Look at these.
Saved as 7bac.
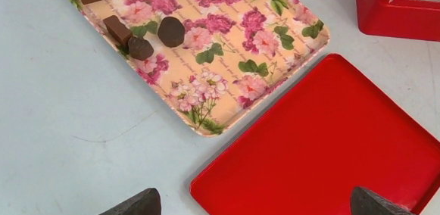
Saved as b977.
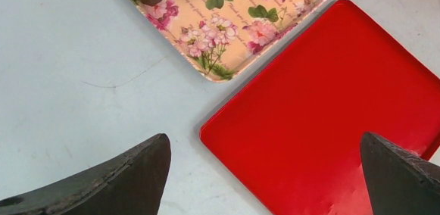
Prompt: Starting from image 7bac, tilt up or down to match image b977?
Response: down

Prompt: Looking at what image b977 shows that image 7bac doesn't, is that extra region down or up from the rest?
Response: down

